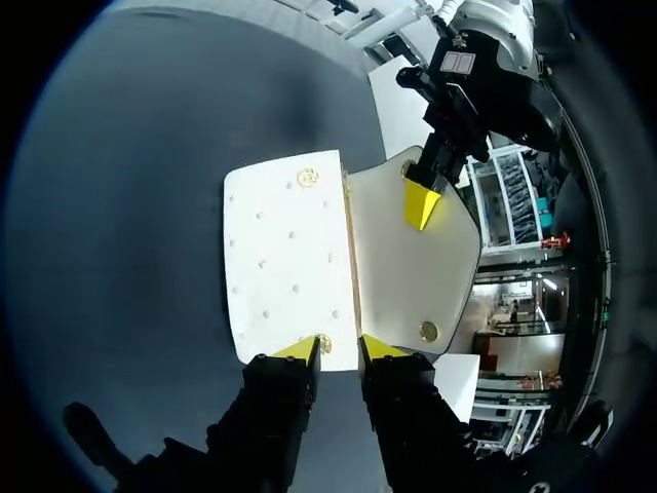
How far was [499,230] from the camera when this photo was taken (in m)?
2.094

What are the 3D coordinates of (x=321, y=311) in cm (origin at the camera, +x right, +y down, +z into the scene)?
(-1.5, 4.7, 17.3)

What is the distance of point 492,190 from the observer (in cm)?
216.4

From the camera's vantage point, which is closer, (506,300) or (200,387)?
(200,387)

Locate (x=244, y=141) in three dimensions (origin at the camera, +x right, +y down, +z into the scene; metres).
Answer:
(-0.127, -0.152, 0.243)

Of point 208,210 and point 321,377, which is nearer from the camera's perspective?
point 208,210

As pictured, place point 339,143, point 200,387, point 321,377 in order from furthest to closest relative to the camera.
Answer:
point 339,143 → point 321,377 → point 200,387

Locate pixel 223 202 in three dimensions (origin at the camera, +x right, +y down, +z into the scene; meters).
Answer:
(-0.135, -0.060, 0.221)

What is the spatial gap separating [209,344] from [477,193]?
9.718 ft

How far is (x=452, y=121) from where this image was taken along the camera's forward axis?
0.127 meters

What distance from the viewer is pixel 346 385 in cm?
32.1

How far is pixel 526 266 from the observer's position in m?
1.931

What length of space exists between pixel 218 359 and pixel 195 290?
8.1 cm

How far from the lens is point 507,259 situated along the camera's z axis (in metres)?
2.247

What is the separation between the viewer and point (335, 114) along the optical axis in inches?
14.99

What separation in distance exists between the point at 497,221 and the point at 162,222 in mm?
2897

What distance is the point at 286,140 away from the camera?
0.960ft

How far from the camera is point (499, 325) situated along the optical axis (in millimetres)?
3110

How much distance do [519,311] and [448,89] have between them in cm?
433.0

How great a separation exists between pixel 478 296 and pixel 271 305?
4236 mm

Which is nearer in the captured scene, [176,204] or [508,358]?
[176,204]

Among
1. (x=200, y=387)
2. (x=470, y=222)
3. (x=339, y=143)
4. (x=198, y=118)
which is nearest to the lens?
(x=470, y=222)

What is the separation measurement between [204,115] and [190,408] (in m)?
0.356
